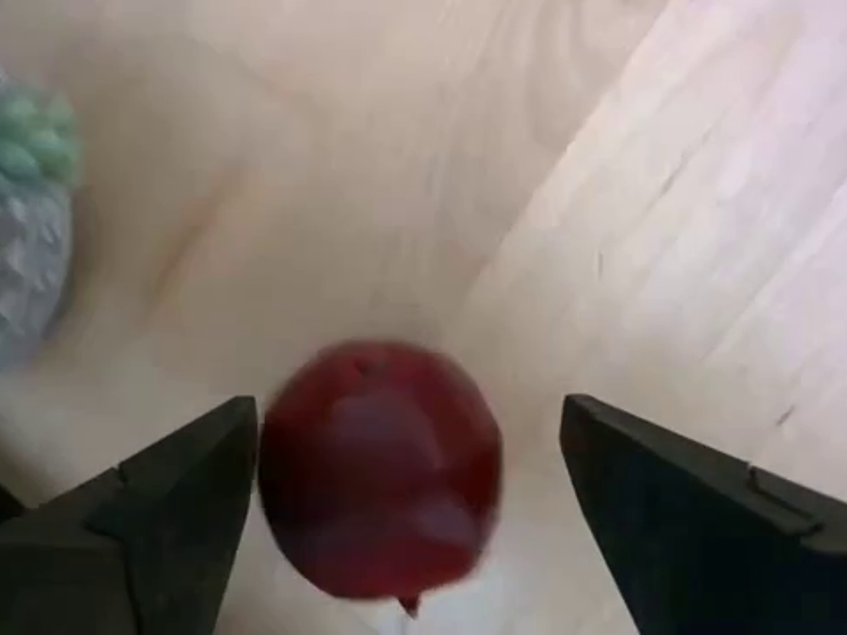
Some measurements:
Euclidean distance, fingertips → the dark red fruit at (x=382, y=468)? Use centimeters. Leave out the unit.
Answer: 1.7
